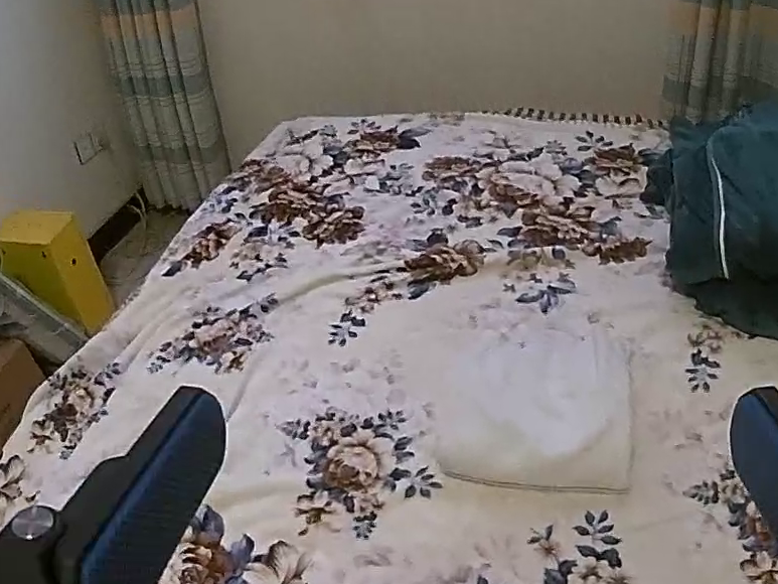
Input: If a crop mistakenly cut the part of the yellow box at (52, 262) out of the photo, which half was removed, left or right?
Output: left
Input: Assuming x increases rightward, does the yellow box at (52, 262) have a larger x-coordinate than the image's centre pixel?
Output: no
